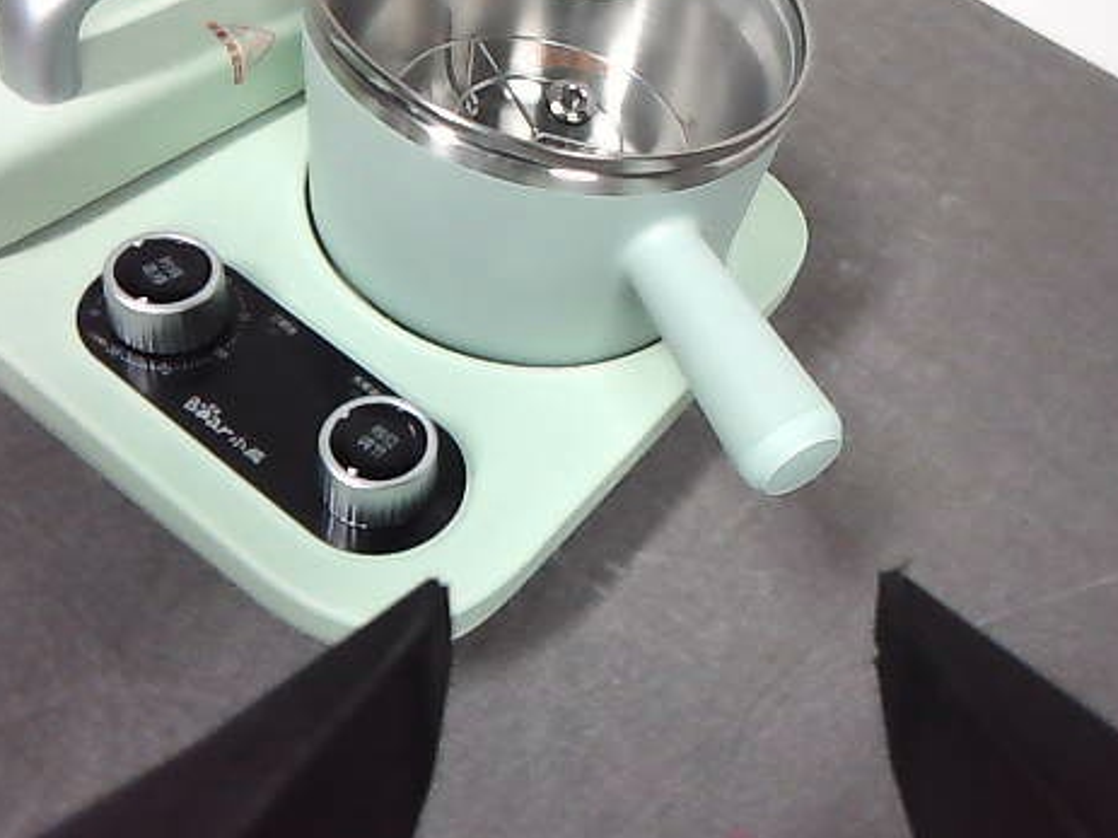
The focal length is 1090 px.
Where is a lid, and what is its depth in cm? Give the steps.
Position in the image: (554, 18)
Opposite edges: (307, 15), (802, 15)
Size in pixels = 802 - 307 = 495 px
True size ≈ 15.8 cm
Distance from the camera = focal length × true size / size in pixels = 1090 × 15.8 / 495 = 34.8 cm
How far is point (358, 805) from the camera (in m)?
0.09
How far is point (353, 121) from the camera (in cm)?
31.3
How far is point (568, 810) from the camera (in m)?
0.33
